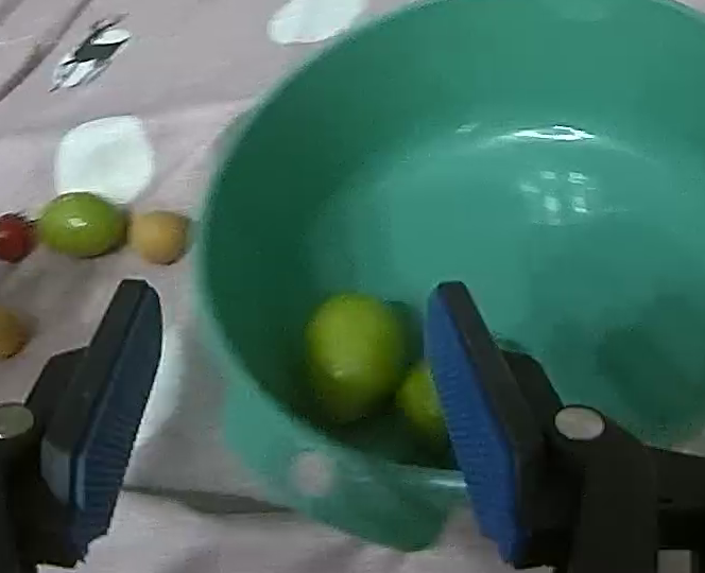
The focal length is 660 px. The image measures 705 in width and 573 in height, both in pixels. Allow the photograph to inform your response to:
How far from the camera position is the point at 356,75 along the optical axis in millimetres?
264

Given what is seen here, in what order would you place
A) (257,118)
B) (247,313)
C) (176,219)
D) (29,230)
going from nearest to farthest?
(247,313), (257,118), (176,219), (29,230)

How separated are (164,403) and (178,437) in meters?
0.014

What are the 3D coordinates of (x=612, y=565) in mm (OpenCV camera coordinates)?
(28, 31, 62)

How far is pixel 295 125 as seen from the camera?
10.15 inches

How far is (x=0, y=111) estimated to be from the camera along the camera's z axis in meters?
0.449

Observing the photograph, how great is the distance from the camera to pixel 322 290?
26.9cm

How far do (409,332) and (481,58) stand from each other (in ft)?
0.400

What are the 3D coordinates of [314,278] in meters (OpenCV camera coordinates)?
(-0.015, -0.003, 0.270)

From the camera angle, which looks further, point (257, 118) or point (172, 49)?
point (172, 49)

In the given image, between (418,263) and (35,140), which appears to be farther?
(35,140)

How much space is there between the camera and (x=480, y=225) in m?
0.277

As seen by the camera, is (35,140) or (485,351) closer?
(485,351)

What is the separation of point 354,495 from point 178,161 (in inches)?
9.35

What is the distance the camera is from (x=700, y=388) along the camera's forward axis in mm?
204

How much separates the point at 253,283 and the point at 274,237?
0.094 ft

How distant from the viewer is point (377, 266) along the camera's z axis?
0.280 metres

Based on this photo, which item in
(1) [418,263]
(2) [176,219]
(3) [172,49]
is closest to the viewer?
(1) [418,263]

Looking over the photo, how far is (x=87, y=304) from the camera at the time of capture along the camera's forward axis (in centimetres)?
31.7

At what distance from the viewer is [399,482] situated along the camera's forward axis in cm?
14.6

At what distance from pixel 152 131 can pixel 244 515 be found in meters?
0.235

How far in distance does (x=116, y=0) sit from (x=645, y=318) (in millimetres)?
528

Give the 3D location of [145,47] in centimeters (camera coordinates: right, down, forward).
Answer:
(-16.0, -18.1, 46.0)
